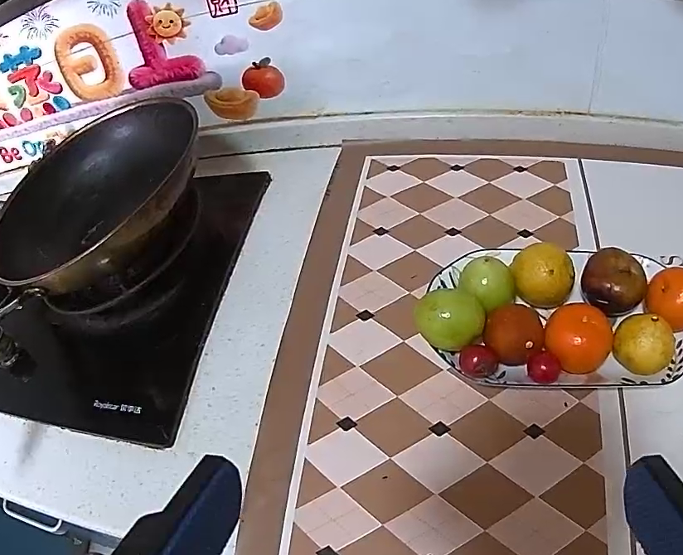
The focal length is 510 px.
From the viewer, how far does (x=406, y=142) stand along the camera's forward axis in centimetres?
70.2

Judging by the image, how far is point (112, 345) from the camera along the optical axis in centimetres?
56.3

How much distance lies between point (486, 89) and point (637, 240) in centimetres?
28.2

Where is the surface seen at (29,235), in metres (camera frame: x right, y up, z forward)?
(-0.417, 0.062, 0.580)

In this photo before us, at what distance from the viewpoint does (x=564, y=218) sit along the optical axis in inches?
21.90

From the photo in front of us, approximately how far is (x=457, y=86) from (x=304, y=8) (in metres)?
0.228

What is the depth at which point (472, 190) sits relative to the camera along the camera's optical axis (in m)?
0.614

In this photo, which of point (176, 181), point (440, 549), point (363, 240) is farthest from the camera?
point (363, 240)

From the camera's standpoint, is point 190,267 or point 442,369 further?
point 190,267

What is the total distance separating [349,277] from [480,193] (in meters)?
0.198

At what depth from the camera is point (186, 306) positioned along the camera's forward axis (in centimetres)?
57.5

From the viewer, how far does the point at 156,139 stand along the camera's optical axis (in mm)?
616

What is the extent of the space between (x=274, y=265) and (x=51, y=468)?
357 millimetres

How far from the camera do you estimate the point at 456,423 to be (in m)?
0.426

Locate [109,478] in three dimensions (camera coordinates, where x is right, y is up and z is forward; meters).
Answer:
(-0.248, -0.198, 0.459)

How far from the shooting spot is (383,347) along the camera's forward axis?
1.617 feet

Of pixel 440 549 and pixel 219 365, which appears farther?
pixel 219 365

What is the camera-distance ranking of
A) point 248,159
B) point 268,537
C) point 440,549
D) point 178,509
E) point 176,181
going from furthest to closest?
point 248,159 > point 176,181 > point 268,537 > point 440,549 > point 178,509

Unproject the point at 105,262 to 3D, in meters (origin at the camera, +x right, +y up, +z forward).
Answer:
(-0.240, 0.019, 0.475)

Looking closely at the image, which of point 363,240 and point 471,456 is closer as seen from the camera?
point 471,456

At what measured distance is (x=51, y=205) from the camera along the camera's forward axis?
2.032 feet

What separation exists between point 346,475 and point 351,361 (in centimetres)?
11.5

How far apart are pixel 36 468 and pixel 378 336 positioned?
1.404ft
